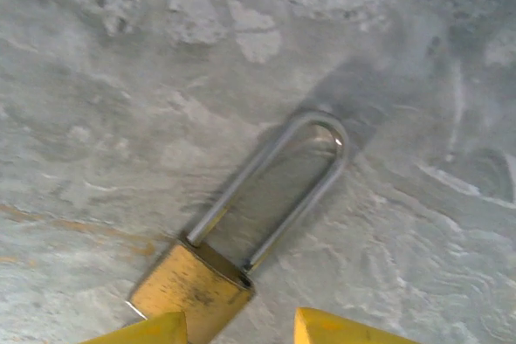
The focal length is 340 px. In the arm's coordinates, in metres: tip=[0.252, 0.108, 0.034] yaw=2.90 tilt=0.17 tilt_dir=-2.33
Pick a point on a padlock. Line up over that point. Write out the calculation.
Padlock: pixel (193, 289)
Where the gripper would land: (238, 300)
Error right in the picture ≈ -0.013 m
Error up in the picture ≈ 0.004 m
Picture right, in the arm's axes = (cos(yaw), sin(yaw)) = (cos(2.90), sin(2.90)) = (-0.971, 0.239)
Picture up, in the arm's axes = (-sin(yaw), cos(yaw)) = (-0.239, -0.971)
Move = error right × picture right + error up × picture up = -0.013 × (-0.971, 0.239) + 0.004 × (-0.239, -0.971) = (0.012, -0.007) m
Goal = tip + move = (0.252, 0.108) + (0.012, -0.007) = (0.264, 0.101) m
Length of the move = √(0.012² + (-0.007)²) = 0.014 m
Lined up already (within 0.02 m)? 0.014 < 0.02, so yes
